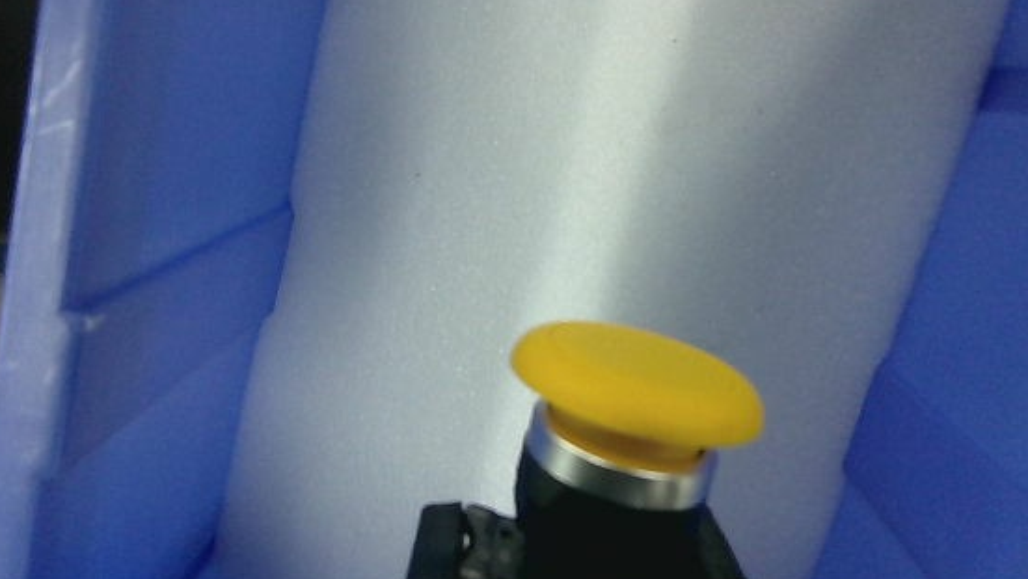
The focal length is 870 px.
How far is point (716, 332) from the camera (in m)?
0.26
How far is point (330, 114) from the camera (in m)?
0.25
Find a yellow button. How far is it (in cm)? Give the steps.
Position in the image: (639, 399)
Edges: (515, 368), (761, 429)
Size in the image = √((761 - 515)² + (429 - 368)²) = 253 px
True size ≈ 4.2 cm
Depth = focal length · true size / size in the image = 870 · 4.2 / 253 = 14.4 cm
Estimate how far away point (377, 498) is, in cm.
27.3
